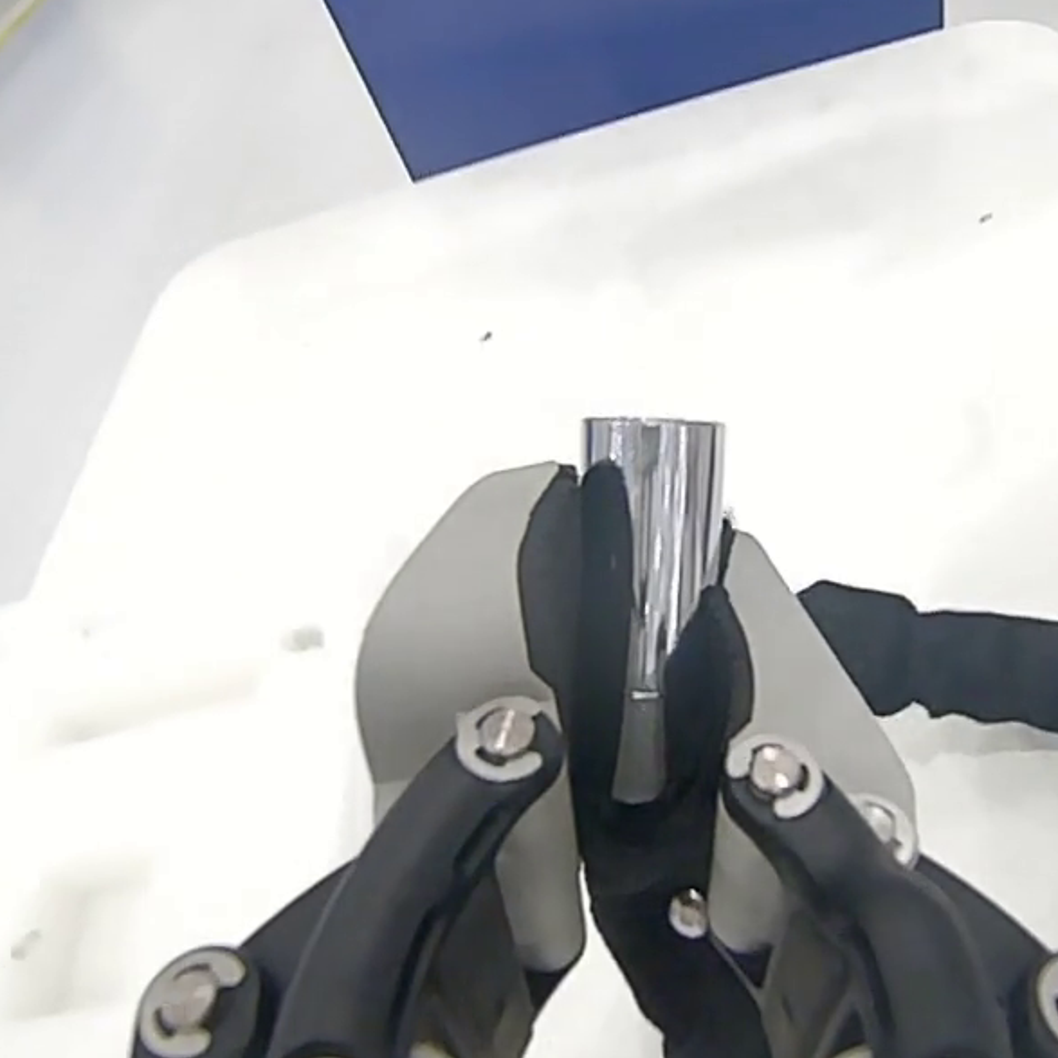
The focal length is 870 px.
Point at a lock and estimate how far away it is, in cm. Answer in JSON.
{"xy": [651, 525], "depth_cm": 11.3}
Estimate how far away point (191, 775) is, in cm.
29.0
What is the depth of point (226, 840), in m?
0.270
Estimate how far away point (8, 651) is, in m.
0.344
